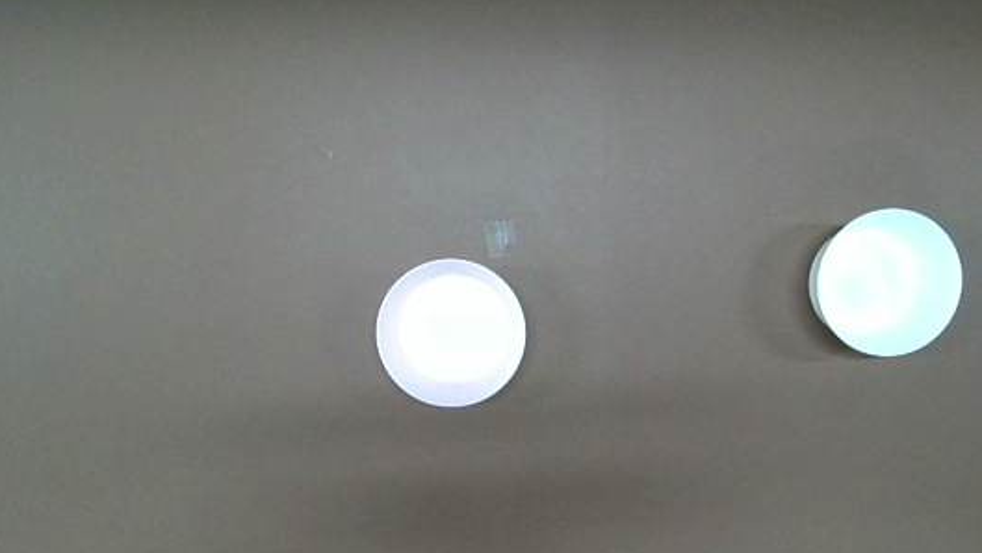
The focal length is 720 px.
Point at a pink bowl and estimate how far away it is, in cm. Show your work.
Location: (452, 333)
Endpoints: (375, 333), (526, 333)
Apparent size = 526 - 375 = 151 px
Real size ≈ 12.5 cm
Depth = focal length × real size / apparent size = 720 × 12.5 / 151 = 59.6 cm
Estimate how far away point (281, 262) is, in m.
0.616
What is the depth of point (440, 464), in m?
0.631
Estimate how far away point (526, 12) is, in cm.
59.7
